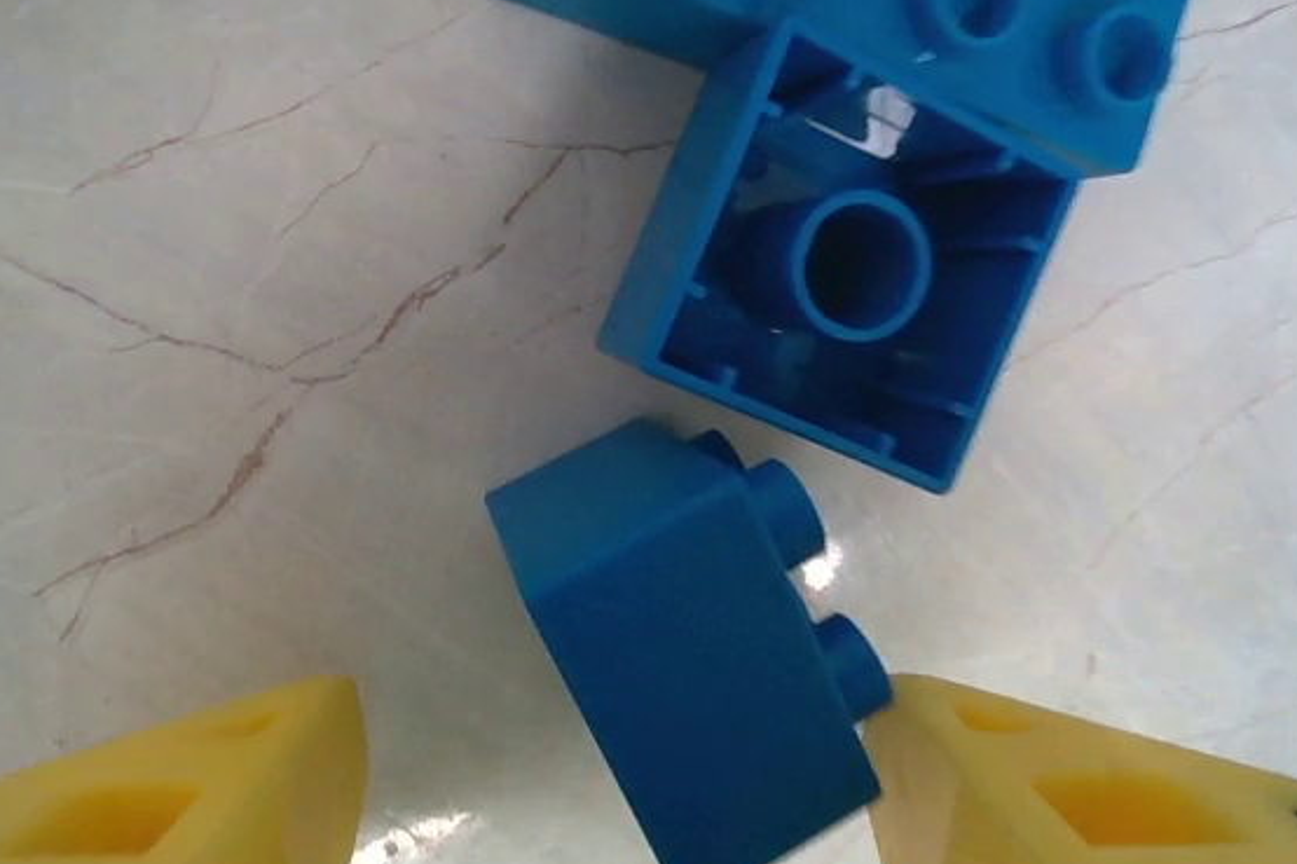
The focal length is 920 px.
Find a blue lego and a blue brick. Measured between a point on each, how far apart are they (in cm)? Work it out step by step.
Blue lego: pixel (652, 551), depth ≈ 6.9 cm
Blue brick: pixel (834, 291), depth ≈ 8.9 cm
Offset across the image ≈ 2.8 cm
Depth offset = 8.9 - 6.9 = 2.0 cm
Straight-line distance = √(offset across the image² + depth offset²) = √(2.8² + 2.0²) = 3.4 cm
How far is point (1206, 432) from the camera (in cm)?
11.6
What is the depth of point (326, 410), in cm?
9.3
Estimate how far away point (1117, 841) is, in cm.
7.1
